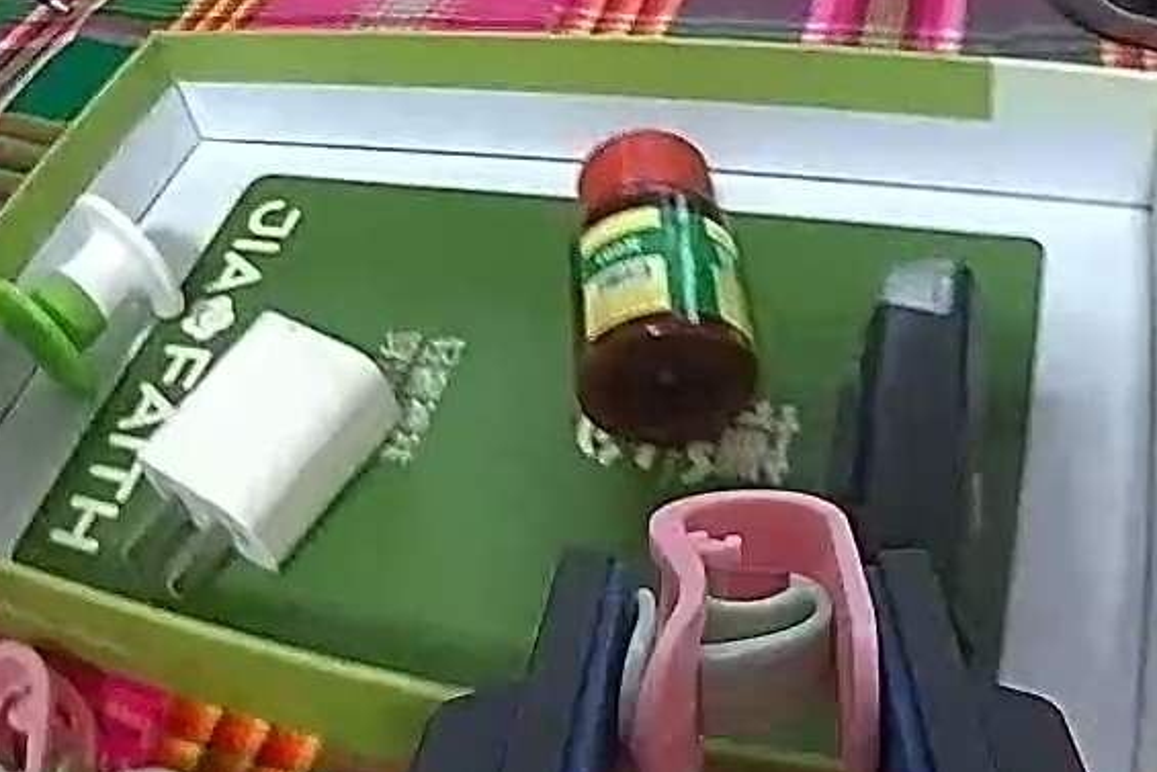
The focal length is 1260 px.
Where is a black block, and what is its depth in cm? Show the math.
Pixel: (910, 408)
Opposite edges: (839, 424), (976, 427)
Size in the image = √((976 - 839)² + (427 - 424)²) = 137 px
Physical size ≈ 2.2 cm
Distance = focal length · physical size / size in the image = 1260 · 2.2 / 137 = 20.2 cm
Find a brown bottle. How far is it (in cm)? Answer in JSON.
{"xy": [660, 293], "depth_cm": 20.7}
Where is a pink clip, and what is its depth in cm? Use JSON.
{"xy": [746, 611], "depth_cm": 11.5}
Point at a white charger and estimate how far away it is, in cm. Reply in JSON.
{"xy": [267, 449], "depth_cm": 20.6}
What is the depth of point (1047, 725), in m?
0.089
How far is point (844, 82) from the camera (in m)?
0.249
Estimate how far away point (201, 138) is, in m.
0.305
